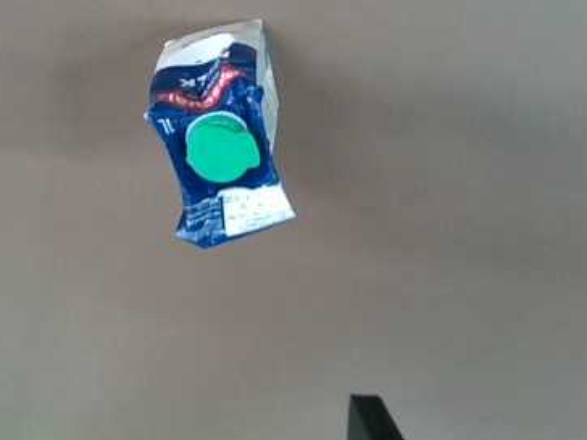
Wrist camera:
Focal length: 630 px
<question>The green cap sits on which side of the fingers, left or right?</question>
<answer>Right</answer>
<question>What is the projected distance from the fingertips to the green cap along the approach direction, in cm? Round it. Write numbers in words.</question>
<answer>Fourteen centimetres</answer>
